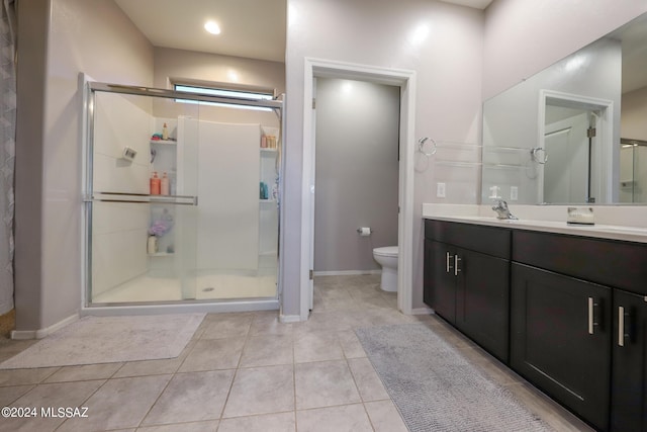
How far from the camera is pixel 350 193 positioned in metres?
3.18

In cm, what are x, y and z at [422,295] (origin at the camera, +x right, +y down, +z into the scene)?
(82, 66, 201)

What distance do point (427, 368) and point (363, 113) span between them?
286cm

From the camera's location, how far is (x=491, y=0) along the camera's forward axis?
1.98 meters

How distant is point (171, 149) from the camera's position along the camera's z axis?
232cm

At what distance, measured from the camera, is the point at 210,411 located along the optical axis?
1017 millimetres

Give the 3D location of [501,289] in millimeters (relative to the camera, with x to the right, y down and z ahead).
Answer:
(946, 391, 1288)

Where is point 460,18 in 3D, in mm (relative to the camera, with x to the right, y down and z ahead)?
(1154, -1661, 2047)

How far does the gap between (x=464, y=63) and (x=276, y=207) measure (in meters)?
2.05

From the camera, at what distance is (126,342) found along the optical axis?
1.54 meters

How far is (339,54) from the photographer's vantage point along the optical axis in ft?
6.11

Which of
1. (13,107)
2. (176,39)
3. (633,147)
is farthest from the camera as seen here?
(176,39)

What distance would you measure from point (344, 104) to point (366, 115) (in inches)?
12.8

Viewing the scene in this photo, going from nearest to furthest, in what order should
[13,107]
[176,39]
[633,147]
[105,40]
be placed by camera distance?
[633,147] → [13,107] → [105,40] → [176,39]

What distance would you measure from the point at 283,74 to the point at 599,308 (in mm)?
3489

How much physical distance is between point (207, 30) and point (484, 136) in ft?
9.60

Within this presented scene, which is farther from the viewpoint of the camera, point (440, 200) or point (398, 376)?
point (440, 200)

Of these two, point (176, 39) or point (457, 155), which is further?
point (176, 39)

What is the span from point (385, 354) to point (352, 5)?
249 centimetres

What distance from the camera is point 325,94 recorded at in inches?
121

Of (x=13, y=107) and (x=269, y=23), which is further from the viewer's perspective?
(x=269, y=23)

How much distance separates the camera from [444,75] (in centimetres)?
201

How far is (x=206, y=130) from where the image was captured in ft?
7.65
